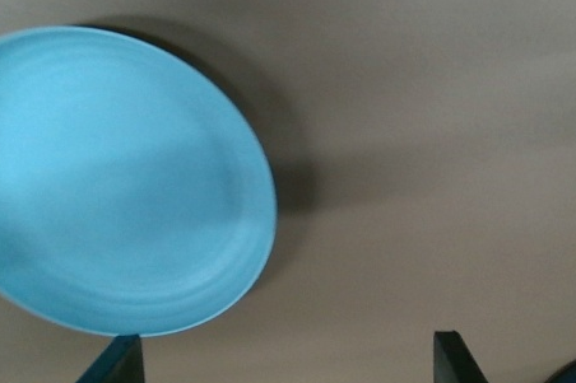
Operator: How distant is the light blue plate near (92,176) from the gripper fingertips? Measure in inches. No need to be exact. Tell me briefly.
Robot: The light blue plate near (92,176) sits 7 inches from the gripper's fingertips.
